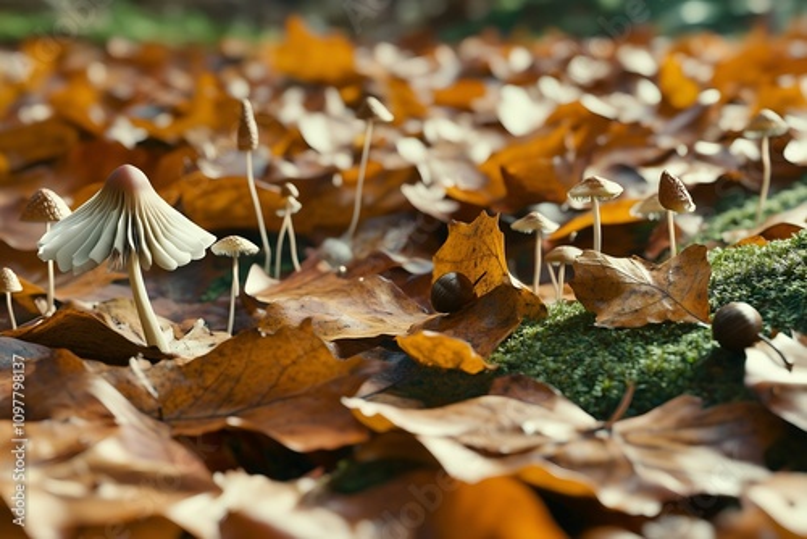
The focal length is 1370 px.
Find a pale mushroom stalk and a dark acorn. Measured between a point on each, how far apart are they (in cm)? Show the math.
Pale mushroom stalk: pixel (249, 147), depth ≈ 46.9 cm
Dark acorn: pixel (736, 326), depth ≈ 35.6 cm
Offset in the image plane ≈ 15.1 cm
Depth offset = 46.9 - 35.6 = 11.3 cm
Total distance = √(offset in the image plane² + depth offset²) = √(15.1² + 11.3²) = 18.9 cm
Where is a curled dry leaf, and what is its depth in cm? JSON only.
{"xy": [589, 444], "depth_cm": 33.1}
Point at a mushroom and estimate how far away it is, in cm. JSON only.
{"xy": [126, 238], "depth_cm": 37.4}
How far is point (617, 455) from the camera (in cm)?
32.7
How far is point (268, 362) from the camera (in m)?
0.363
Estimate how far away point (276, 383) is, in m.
0.360
